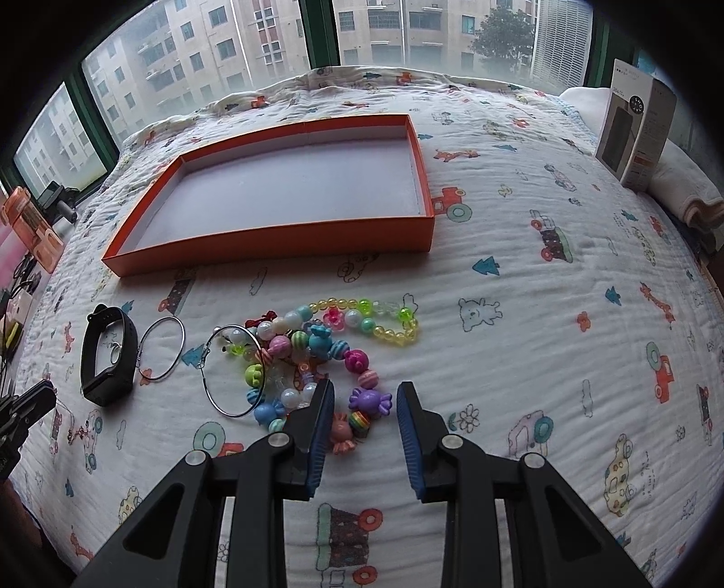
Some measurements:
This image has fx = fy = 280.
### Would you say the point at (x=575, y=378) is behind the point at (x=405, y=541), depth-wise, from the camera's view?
yes

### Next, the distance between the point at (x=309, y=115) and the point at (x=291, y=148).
That's roughly 11.8 cm.

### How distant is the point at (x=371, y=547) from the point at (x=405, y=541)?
I get 1.5 cm.

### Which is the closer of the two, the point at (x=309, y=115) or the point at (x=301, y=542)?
It's the point at (x=301, y=542).

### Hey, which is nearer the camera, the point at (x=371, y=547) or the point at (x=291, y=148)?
Going with the point at (x=371, y=547).

